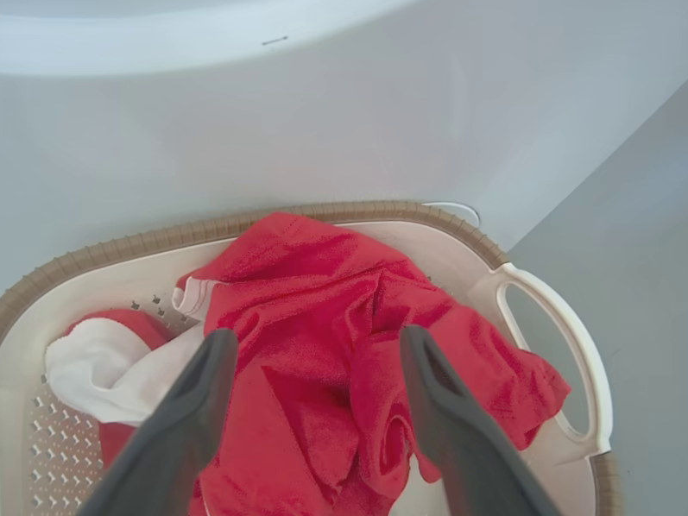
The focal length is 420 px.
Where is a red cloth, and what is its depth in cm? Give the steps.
Pixel: (322, 291)
Edges: (240, 237), (399, 493)
Apparent size = √((399 - 240)² + (493 - 237)²) = 301 px
Real size ≈ 15.3 cm
Depth = focal length × real size / apparent size = 420 × 15.3 / 301 = 21.3 cm
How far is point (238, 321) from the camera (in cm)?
21.8
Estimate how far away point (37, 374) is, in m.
0.209
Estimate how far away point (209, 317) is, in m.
0.231
